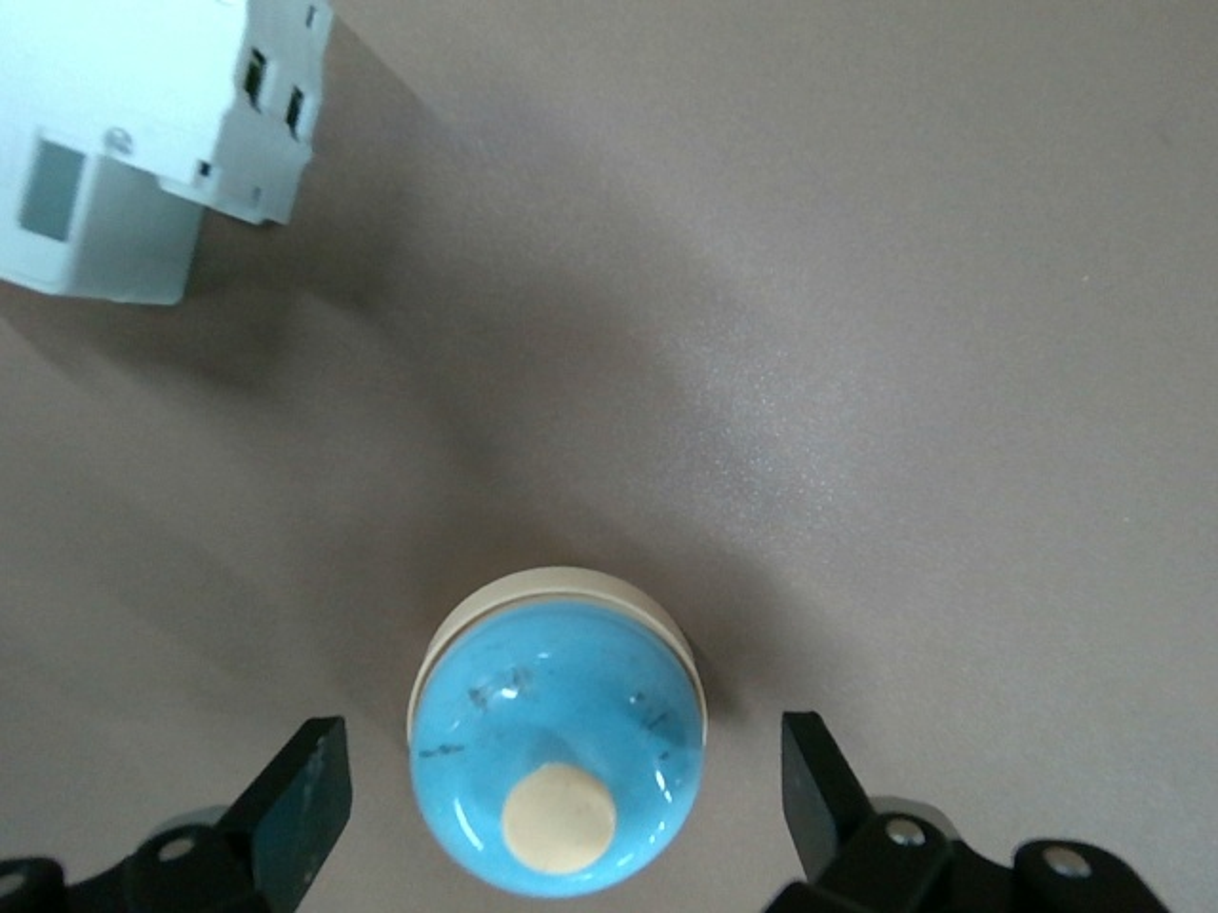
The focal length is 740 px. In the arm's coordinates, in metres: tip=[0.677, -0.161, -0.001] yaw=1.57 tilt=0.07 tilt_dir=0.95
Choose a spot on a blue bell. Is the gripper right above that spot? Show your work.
Blue bell: at (560, 757)
Spot straight below the gripper: (564, 727)
Gap right in the image ≈ 0.000 m
Gap up in the image ≈ 0.014 m (measured in the arm's xy plane; from this camera angle, the point appears below the landing spot)
Image right, in the arm's axes = (cos(yaw), sin(yaw)) = (cos(1.57), sin(1.57)) = (0.001, 1.000)
Image up, in the arm's axes = (-sin(yaw), cos(yaw)) = (-1.000, 0.001)
Move = gap right * image right + gap up * image up = 0.000 * (0.001, 1.000) + 0.014 * (-1.000, 0.001) = (-0.014, 0.000) m
Goal = tip + move = (0.677, -0.161) + (-0.014, 0.000) = (0.663, -0.161) m
Distance to move = sqrt((-0.014)^2 + 0.000^2) = 0.014 m
Lined up (within 0.02 m)? 0.014 < 0.02, so yes
